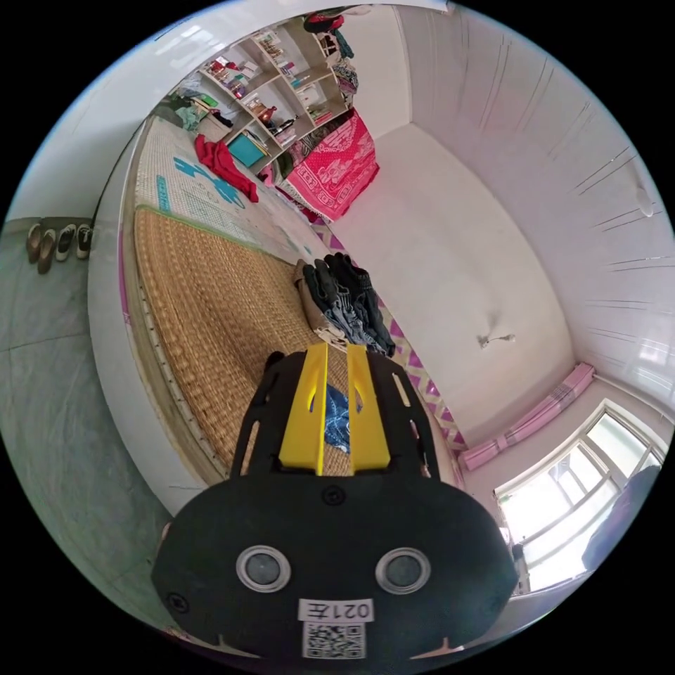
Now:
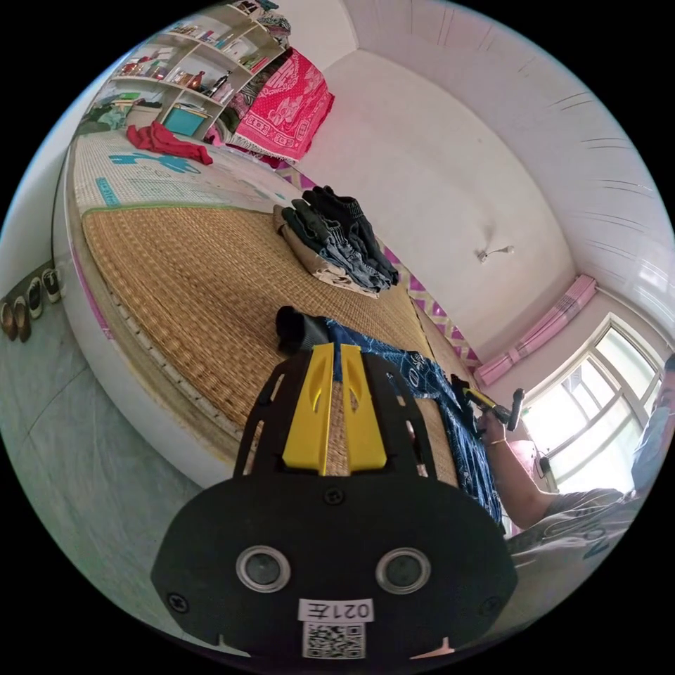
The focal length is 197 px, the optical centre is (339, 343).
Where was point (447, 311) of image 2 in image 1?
[441, 391]
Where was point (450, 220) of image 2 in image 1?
[458, 304]
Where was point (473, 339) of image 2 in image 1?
[462, 423]
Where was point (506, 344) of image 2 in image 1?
[495, 431]
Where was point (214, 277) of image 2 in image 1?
[227, 308]
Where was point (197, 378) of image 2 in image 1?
[186, 384]
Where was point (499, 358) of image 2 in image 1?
[486, 444]
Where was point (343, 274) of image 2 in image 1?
[342, 337]
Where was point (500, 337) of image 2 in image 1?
[490, 423]
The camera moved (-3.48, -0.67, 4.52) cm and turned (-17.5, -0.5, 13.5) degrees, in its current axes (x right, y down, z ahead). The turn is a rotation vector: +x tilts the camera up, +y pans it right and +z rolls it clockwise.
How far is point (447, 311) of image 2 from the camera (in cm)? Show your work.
In image 1: (441, 391)
Lens distortion: too large to triangulate
Depth by eye ≈ 293.7 cm
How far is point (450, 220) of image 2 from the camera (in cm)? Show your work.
In image 1: (458, 304)
Lens distortion: too large to triangulate
Depth by eye ≈ 221.0 cm
